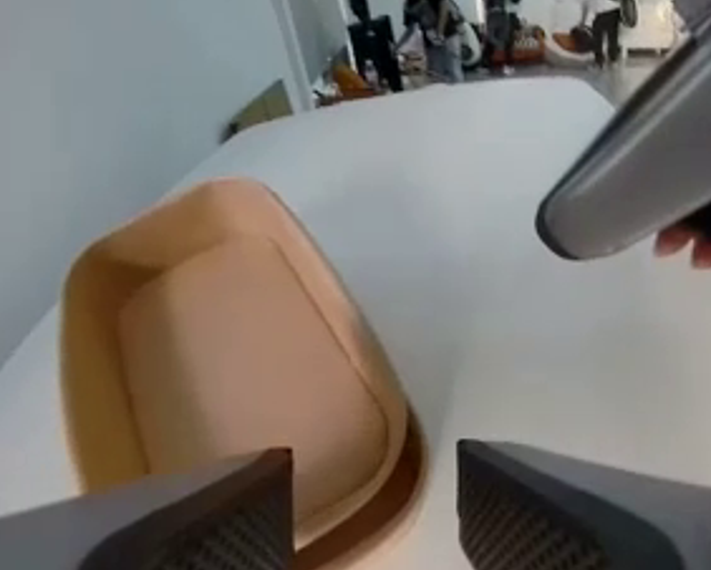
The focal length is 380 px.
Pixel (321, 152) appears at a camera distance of 17.9 in.
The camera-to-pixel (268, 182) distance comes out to 16.6 in.
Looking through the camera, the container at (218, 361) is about 6.6 in away.
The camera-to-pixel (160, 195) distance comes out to 25.4 in.
